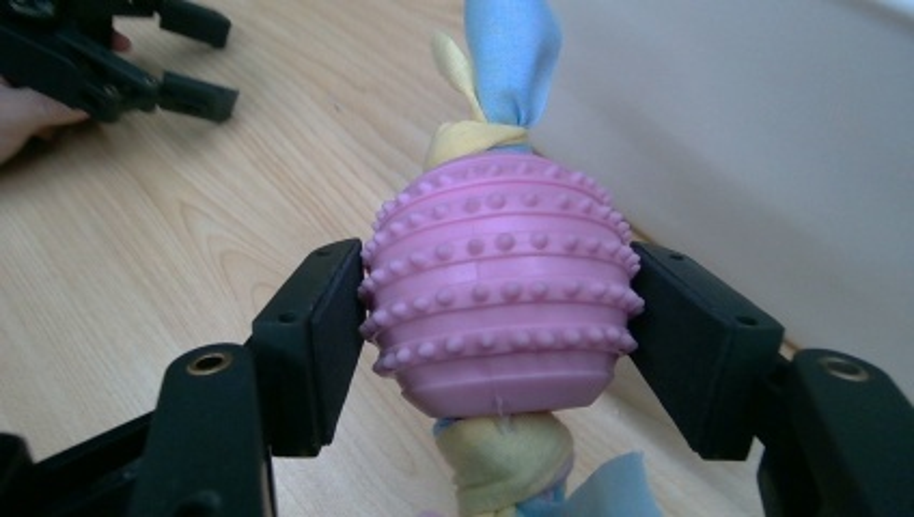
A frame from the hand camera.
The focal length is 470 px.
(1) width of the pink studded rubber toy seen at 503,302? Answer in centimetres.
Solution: 5.2 centimetres
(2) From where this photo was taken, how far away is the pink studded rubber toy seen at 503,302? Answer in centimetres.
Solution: I'd estimate 7.5 centimetres.
